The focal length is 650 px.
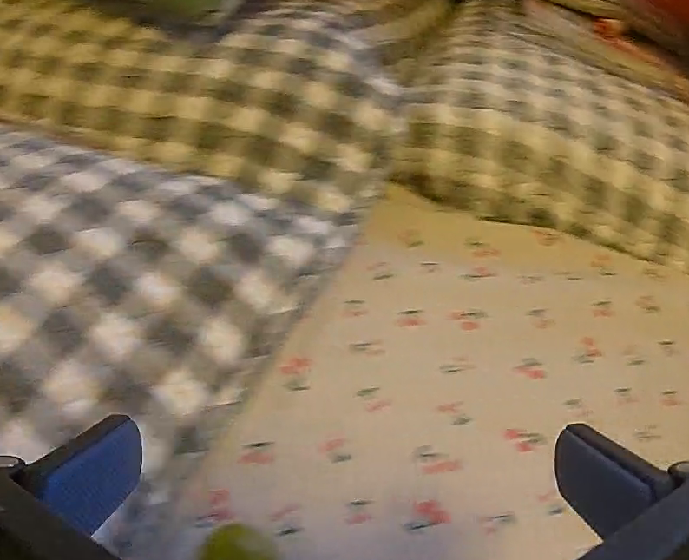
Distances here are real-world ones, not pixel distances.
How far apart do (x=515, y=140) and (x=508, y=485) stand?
0.22m

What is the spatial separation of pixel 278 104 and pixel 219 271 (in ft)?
0.43

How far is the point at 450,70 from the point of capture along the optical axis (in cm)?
44.3

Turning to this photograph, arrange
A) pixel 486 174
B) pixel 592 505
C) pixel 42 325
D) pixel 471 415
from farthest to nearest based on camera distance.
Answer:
pixel 486 174 → pixel 471 415 → pixel 42 325 → pixel 592 505

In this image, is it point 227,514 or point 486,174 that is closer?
point 227,514

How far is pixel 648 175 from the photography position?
390 mm

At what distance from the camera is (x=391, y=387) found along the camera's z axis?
0.30 metres

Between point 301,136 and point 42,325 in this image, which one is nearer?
point 42,325

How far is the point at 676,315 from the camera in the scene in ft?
1.20

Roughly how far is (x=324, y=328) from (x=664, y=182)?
0.25 metres

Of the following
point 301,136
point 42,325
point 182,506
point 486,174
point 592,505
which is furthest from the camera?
point 486,174

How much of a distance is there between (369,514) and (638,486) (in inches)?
6.68

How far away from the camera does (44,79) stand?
0.38 m

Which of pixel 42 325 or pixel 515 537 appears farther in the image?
pixel 515 537

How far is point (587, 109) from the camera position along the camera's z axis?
41.1 centimetres

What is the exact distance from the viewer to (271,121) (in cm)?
36.1

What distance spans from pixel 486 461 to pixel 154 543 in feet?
0.49

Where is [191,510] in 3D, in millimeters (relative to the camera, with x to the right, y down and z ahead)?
(-61, 91, 242)

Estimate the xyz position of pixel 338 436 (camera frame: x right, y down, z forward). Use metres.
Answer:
(-0.003, 0.069, 0.280)

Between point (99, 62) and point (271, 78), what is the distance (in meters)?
0.12

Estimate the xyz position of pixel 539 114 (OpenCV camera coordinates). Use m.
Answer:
(0.126, -0.108, 0.399)

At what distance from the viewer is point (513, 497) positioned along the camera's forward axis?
0.27 metres

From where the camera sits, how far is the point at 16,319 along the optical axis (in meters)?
0.22
